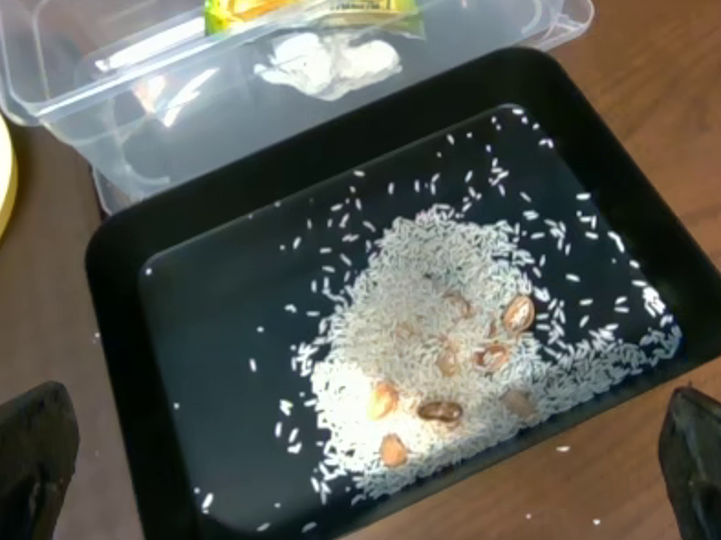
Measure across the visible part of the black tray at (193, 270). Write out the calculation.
Real span: about 27.2 cm
Edges: (121, 420), (654, 191)
Span in the image = sqrt((654 - 121)^2 + (420 - 191)^2) = 580 px
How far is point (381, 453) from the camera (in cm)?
27.5
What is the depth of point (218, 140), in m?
0.336
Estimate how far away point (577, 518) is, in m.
0.256
